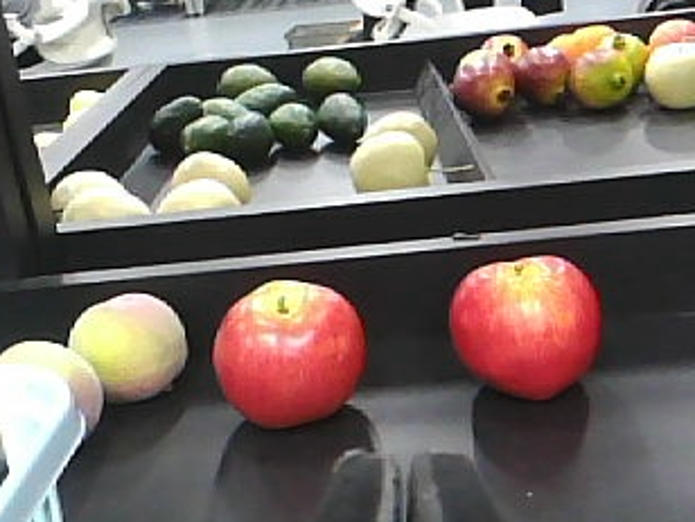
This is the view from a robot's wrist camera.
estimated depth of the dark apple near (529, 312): 69 centimeters
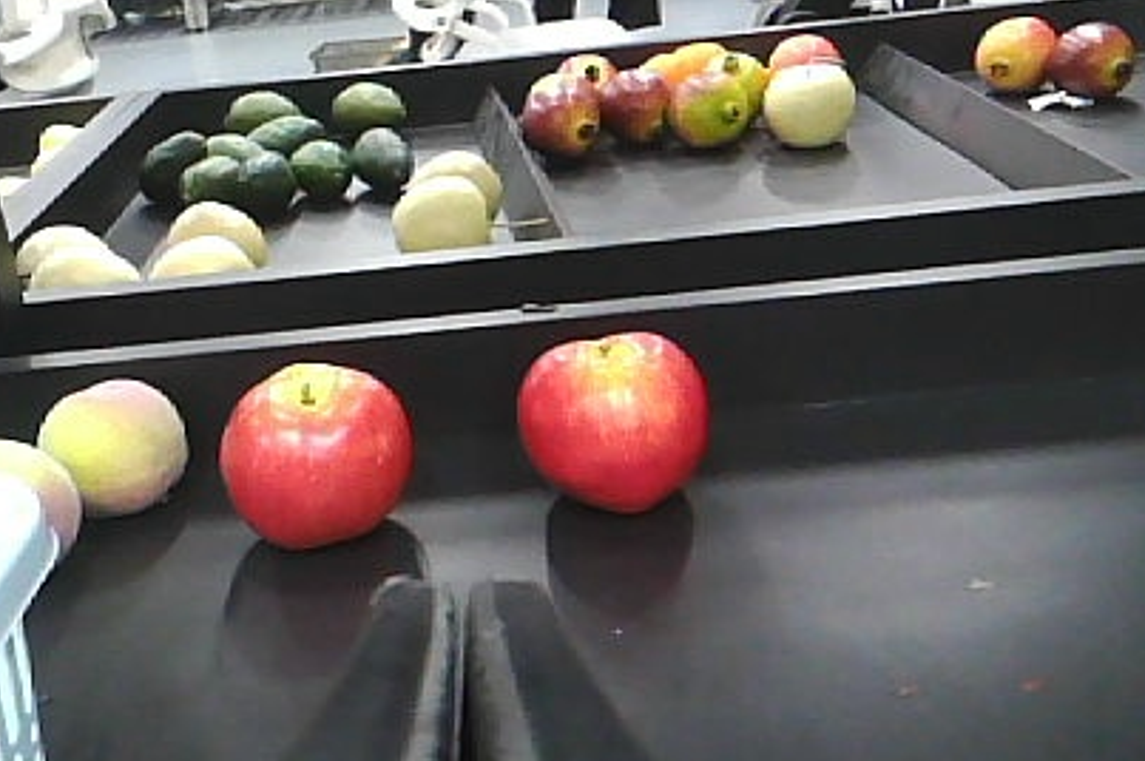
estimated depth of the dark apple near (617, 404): 69 centimeters
